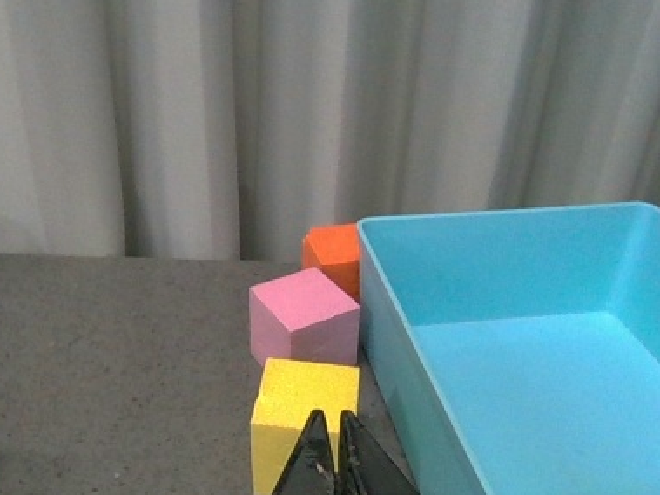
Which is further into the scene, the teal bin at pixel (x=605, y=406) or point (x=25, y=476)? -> The teal bin at pixel (x=605, y=406).
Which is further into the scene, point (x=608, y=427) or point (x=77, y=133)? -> Point (x=77, y=133).
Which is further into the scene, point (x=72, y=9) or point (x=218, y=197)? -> Point (x=218, y=197).
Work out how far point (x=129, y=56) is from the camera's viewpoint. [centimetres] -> Approximately 58.6 centimeters.
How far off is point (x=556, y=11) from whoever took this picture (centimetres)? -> Approximately 62.3 centimeters.
